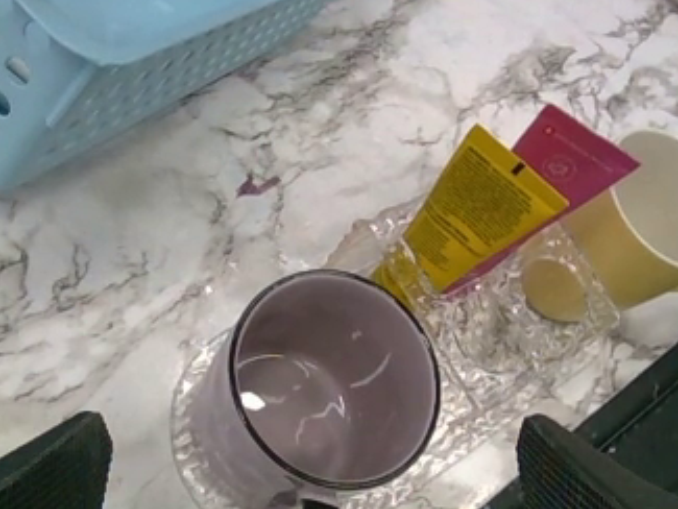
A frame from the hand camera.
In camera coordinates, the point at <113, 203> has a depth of 41 cm.
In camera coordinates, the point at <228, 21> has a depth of 34 cm.
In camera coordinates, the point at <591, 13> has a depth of 63 cm.
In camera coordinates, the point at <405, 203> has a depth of 48 cm.
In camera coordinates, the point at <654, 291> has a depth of 42 cm.
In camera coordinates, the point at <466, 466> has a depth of 42 cm.
